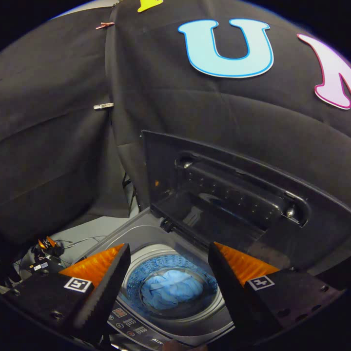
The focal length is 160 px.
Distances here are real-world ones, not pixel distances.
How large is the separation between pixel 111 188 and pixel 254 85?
0.995 m

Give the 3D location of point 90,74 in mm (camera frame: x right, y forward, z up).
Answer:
(-416, 558, 595)

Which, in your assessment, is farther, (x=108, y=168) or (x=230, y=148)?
(x=108, y=168)

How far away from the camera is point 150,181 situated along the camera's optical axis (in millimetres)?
311

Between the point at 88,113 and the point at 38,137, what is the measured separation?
290 mm

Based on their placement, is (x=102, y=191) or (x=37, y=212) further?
(x=102, y=191)

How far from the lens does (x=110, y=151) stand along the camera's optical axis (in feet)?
2.847

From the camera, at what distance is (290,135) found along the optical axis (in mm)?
350

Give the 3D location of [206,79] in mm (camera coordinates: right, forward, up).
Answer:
(103, 422, 360)

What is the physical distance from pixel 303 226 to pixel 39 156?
93.8 centimetres

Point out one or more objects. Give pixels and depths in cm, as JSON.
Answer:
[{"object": "top-loading washing machine", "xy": [146, 230], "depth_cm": 36.0}]

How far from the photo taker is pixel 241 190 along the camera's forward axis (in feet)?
0.541

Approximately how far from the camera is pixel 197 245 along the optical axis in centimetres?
29.7

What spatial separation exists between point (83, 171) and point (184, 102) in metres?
0.671

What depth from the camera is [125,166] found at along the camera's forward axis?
0.950 m

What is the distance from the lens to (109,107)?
721 mm

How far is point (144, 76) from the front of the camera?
22.04 inches

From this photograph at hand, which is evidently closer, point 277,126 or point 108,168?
point 277,126
